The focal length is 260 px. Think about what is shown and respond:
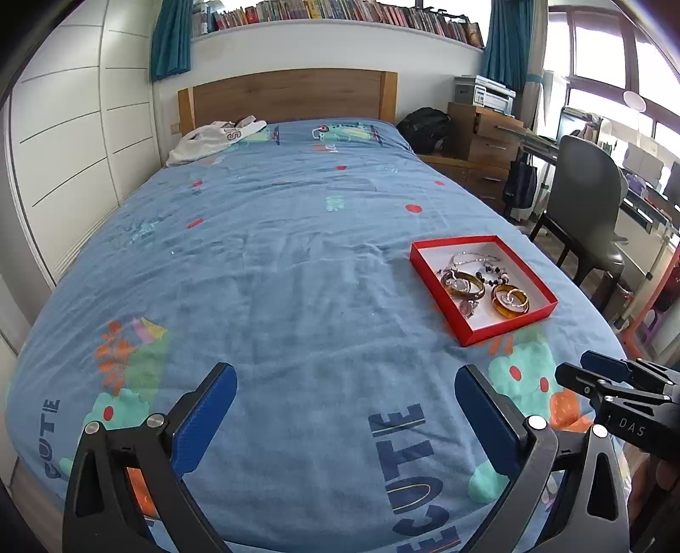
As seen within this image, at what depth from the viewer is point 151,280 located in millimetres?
395

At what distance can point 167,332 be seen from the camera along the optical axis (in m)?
0.319

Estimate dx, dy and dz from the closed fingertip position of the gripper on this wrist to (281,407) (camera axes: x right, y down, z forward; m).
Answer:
(-0.069, 0.093, 0.128)

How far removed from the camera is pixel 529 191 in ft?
4.728

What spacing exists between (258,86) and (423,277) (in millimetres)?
1773

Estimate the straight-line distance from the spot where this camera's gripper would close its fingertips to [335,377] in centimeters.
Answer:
17.1

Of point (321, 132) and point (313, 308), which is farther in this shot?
point (321, 132)

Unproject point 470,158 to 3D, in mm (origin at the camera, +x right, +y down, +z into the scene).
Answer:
(880, -930, 1526)

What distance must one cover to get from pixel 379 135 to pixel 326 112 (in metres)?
0.517

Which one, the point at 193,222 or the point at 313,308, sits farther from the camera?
the point at 193,222

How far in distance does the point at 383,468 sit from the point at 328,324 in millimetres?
195

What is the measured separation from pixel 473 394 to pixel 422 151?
1821mm

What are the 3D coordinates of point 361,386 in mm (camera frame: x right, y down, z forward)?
(18, 109, 281)

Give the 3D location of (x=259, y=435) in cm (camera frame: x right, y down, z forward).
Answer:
(-8.9, 15.2, 23.2)

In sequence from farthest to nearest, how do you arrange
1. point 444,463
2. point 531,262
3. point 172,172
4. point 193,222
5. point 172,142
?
1. point 172,142
2. point 172,172
3. point 193,222
4. point 531,262
5. point 444,463

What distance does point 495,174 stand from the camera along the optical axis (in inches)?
63.36

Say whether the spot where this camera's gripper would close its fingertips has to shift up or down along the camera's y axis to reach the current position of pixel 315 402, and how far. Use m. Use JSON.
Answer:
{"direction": "down", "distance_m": 0.087}

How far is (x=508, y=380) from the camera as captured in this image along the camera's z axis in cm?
27.3

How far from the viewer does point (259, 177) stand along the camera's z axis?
2.611ft

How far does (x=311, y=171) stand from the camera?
2.758ft

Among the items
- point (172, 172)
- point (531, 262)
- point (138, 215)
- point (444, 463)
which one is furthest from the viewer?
point (172, 172)

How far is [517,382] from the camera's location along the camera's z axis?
0.886ft

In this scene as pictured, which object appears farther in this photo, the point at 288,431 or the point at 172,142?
the point at 172,142

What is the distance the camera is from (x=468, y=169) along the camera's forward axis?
5.200 ft

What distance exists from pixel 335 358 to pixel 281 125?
1.508m

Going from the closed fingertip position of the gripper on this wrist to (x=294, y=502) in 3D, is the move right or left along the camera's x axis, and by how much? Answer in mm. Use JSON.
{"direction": "left", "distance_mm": 48}

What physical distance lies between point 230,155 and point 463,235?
1.153 metres
